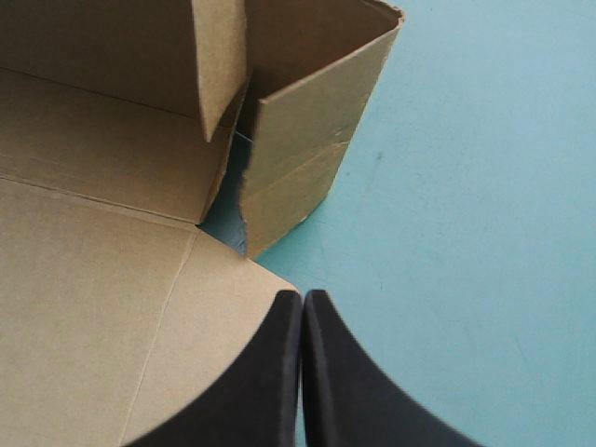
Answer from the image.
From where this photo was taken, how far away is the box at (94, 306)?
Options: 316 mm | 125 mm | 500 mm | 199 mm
316 mm
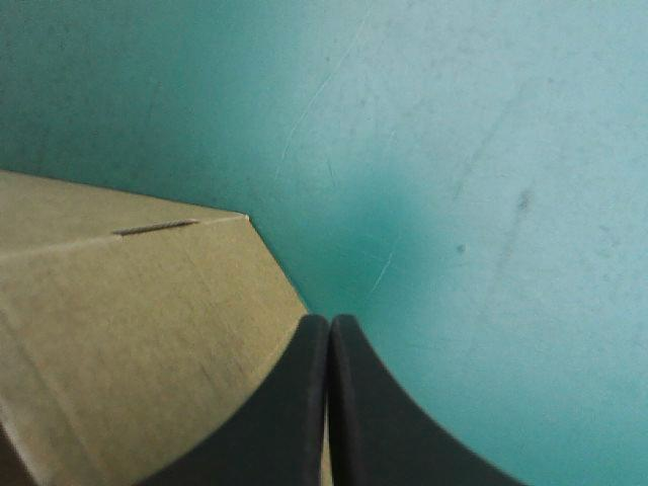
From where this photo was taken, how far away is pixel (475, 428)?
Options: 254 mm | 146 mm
254 mm
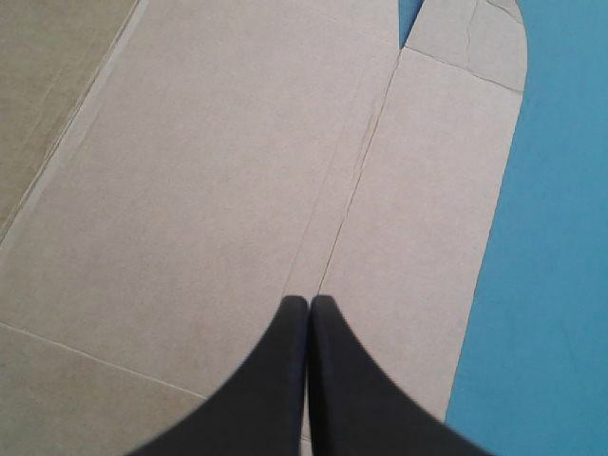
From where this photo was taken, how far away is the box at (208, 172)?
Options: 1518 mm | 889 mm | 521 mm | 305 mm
305 mm
